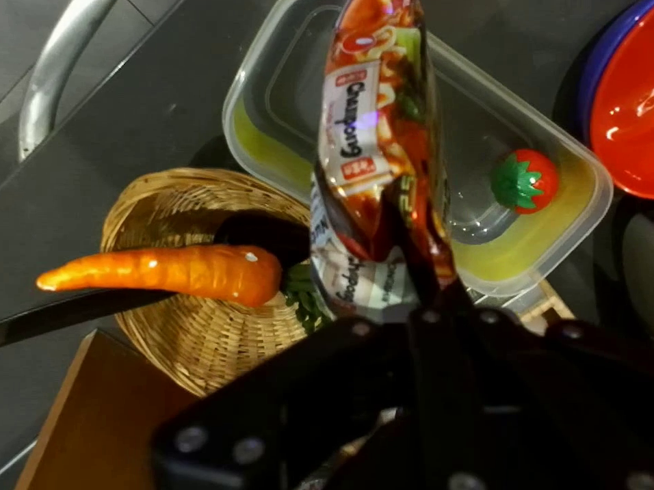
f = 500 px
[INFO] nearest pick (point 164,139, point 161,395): point 164,139
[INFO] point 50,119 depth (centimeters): 41.3
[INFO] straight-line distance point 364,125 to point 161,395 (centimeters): 35.4
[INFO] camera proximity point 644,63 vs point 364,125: point 364,125
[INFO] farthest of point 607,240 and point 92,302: point 607,240
